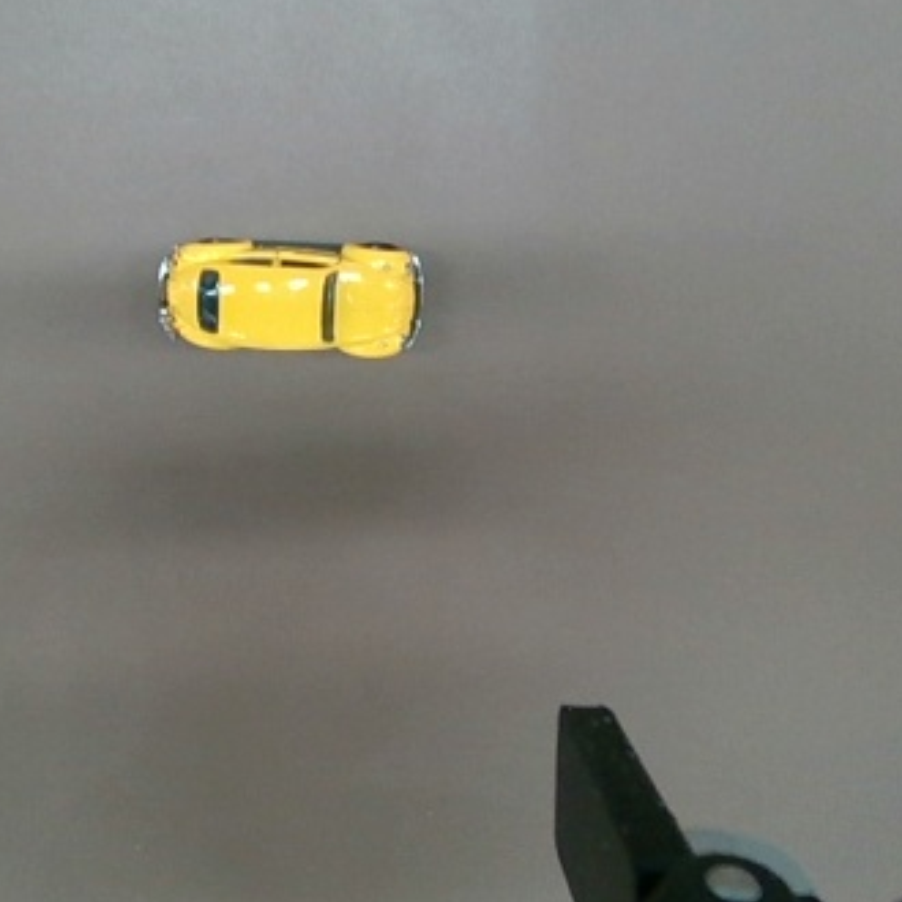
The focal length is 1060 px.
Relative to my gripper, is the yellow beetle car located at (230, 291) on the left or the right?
Left.
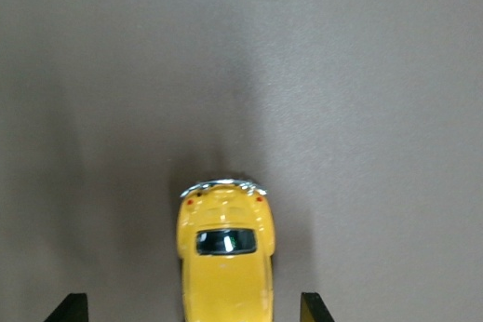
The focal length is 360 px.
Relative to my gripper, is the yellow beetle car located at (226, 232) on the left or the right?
Right.
